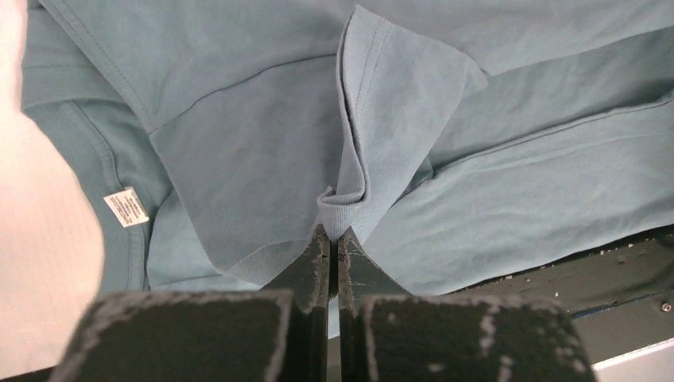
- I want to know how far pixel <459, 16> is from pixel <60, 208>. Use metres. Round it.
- 0.31 m
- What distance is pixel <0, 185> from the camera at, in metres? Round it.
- 0.22 m
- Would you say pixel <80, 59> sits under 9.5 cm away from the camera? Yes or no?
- no
